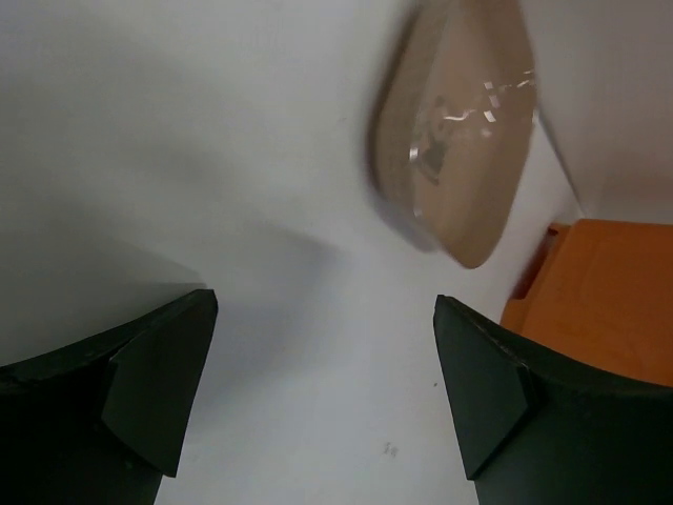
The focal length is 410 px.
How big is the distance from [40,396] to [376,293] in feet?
0.605

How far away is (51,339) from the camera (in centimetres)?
11.4

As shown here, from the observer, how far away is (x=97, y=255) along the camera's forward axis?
0.390ft

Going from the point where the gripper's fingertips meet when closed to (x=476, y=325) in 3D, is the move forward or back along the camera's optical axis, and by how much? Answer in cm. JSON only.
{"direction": "back", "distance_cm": 4.1}

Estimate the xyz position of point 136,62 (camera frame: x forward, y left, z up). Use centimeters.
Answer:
(11.5, 5.6, 5.4)

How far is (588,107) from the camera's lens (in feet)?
1.244

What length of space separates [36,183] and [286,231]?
0.089 metres

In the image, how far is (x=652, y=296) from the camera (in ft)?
1.218

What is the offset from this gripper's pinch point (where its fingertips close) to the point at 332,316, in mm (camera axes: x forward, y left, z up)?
(59, -4, -13)

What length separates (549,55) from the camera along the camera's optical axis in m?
0.319

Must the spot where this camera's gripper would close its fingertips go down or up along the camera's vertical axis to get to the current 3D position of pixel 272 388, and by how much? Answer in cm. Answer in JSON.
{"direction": "down", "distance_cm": 4.3}

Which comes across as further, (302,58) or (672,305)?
(672,305)

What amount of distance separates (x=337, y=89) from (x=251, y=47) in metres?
0.046

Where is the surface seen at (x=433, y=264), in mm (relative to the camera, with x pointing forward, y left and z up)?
(282, -66, -6)

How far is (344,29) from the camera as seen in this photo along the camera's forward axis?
17.5 cm

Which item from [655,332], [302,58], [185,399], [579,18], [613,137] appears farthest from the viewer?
[613,137]

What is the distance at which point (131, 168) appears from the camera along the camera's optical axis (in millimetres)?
121

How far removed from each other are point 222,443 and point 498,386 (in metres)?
0.126

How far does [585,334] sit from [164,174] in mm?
393

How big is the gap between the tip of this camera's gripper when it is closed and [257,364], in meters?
0.049

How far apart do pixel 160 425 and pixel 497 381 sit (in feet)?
0.282

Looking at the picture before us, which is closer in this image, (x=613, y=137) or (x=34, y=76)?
(x=34, y=76)

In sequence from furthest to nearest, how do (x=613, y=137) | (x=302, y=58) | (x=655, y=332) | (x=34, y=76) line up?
1. (x=613, y=137)
2. (x=655, y=332)
3. (x=302, y=58)
4. (x=34, y=76)

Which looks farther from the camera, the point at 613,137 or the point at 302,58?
the point at 613,137

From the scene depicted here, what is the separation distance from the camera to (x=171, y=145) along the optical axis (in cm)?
12.8

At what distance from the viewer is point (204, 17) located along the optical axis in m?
0.128

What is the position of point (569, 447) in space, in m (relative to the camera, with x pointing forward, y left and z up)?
(0.062, -0.036, -0.029)
